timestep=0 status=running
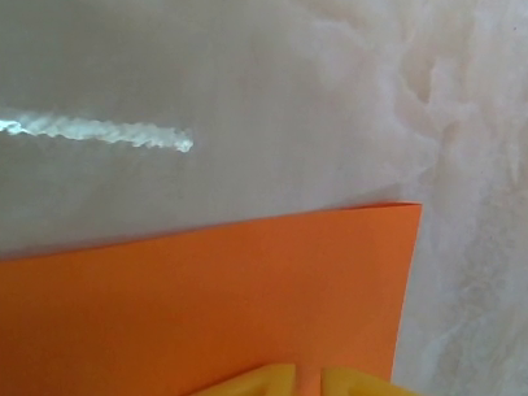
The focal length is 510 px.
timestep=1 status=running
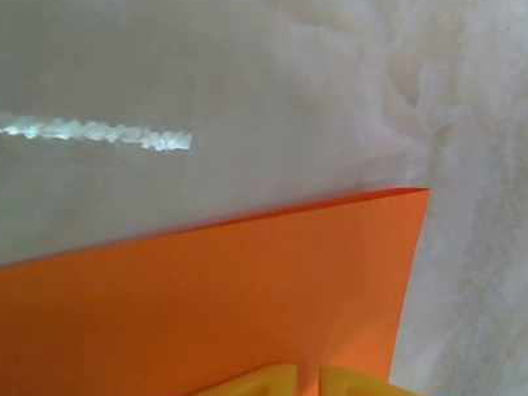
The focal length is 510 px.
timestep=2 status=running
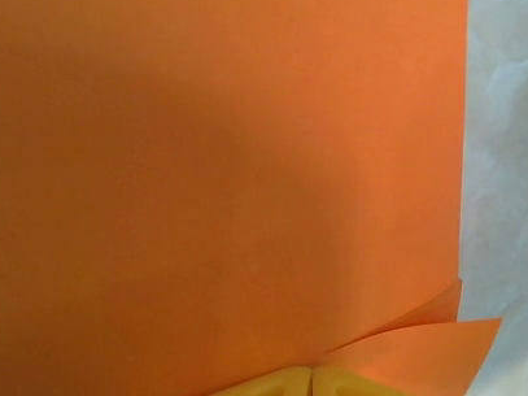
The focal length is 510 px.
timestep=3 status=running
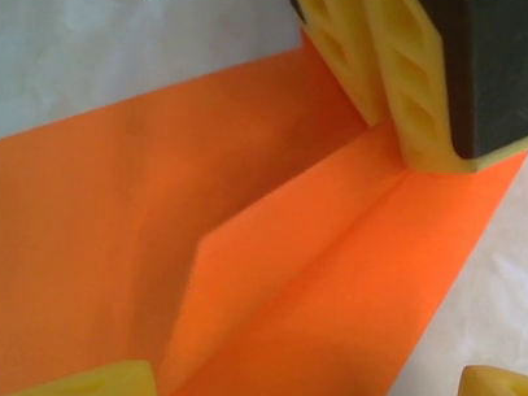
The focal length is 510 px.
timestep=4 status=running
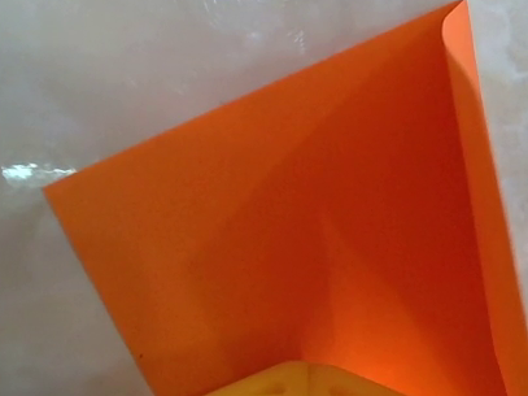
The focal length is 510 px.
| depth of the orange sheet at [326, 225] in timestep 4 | 9.4 centimeters |
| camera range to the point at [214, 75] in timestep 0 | 6.8 centimeters |
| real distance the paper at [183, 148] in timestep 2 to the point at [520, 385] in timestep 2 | 13.9 centimeters |
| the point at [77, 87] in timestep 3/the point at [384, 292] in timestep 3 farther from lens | the point at [77, 87] in timestep 3 |
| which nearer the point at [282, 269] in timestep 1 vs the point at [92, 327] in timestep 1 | the point at [92, 327] in timestep 1 |
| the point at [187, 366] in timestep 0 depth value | 7.6 centimeters |
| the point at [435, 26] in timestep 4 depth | 10.8 centimeters |
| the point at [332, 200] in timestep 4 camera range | 9.4 centimeters |
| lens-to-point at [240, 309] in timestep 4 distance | 8.4 centimeters |
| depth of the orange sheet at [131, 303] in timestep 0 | 6.7 centimeters |
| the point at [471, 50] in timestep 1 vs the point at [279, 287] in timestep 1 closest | the point at [279, 287] in timestep 1 |
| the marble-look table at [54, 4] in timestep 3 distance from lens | 14.7 centimeters |
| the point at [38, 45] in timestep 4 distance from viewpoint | 6.5 centimeters |
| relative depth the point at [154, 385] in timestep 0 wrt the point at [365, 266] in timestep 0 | -3.1 centimeters |
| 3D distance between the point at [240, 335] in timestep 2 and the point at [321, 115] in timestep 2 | 3.6 centimeters |
